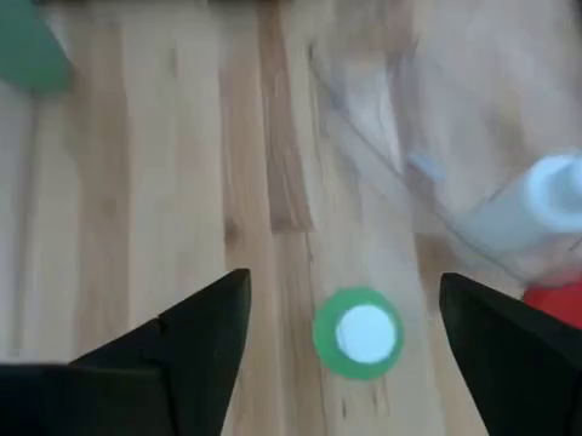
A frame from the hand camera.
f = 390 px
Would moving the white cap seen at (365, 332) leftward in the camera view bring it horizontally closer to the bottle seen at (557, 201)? no
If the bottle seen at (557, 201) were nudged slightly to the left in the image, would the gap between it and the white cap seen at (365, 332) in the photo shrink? yes
